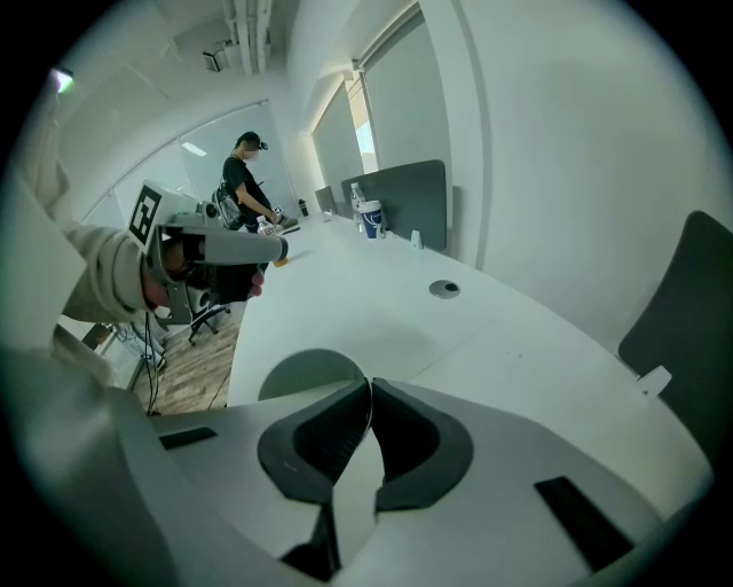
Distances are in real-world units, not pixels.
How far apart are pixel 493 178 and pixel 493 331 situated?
35.6 cm

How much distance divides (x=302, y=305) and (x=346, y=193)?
0.801m

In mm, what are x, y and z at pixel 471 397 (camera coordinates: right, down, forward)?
(128, 127, 184)

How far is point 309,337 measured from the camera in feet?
1.066

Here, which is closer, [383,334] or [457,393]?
[457,393]

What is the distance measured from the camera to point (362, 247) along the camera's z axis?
64.5 centimetres

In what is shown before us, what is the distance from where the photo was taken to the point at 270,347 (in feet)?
1.050

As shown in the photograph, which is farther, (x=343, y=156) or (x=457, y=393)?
(x=343, y=156)

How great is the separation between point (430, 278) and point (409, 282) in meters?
0.052

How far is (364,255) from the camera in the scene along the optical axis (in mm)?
583

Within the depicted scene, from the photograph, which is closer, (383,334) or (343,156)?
(383,334)

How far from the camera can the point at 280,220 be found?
1.426 m

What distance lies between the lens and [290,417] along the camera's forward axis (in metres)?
0.060

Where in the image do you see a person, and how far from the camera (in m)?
(242, 182), 1.058 m

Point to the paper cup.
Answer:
[300,373]

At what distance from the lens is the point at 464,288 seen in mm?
348

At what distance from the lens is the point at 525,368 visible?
0.187 m

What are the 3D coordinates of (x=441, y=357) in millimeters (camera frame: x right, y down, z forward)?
(105, 89, 240)

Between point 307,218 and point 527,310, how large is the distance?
194.9cm
